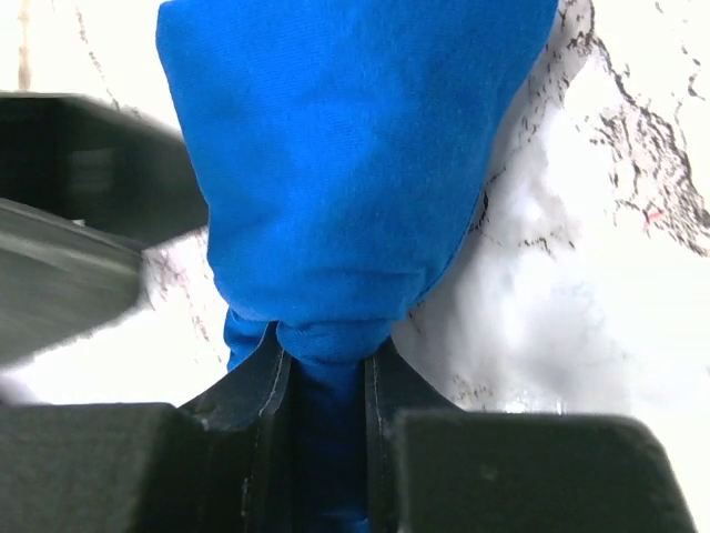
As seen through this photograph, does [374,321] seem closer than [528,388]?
Yes

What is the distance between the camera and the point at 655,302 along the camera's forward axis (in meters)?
0.106

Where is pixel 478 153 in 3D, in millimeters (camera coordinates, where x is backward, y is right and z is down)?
(-101, 28, -27)

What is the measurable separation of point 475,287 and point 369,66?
78mm

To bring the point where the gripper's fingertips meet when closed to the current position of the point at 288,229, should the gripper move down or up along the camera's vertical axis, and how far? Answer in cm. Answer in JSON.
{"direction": "up", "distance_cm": 2.7}

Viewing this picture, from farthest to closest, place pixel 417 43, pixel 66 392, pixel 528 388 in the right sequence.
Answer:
pixel 66 392
pixel 528 388
pixel 417 43

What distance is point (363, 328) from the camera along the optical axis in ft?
0.319

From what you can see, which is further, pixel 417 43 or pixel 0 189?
pixel 0 189

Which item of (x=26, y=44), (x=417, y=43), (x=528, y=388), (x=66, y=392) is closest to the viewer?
(x=417, y=43)

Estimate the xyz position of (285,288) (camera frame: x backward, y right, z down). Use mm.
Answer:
(-92, -15, 3)

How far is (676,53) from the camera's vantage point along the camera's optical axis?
0.303 feet

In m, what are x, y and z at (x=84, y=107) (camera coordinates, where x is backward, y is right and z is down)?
(-0.155, -0.098, -0.059)

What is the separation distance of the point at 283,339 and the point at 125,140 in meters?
0.106

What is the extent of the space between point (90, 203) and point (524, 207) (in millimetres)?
155

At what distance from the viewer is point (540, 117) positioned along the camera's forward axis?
0.367ft

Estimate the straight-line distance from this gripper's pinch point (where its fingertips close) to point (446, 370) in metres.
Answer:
0.040

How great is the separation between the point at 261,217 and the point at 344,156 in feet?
0.074

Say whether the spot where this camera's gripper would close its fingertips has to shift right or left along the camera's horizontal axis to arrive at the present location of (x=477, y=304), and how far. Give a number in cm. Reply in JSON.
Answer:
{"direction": "right", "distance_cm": 4.4}

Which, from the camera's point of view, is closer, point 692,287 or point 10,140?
point 692,287

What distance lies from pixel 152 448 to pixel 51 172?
17.2cm

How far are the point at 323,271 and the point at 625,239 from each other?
76mm

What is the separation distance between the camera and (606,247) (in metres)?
0.110

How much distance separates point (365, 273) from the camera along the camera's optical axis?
0.304 ft

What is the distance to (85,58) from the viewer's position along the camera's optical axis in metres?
0.256

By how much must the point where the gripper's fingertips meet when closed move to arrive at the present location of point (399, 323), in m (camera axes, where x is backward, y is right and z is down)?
(-0.008, 0.022, 0.000)

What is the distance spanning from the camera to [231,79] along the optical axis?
0.281ft

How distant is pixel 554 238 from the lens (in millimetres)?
117
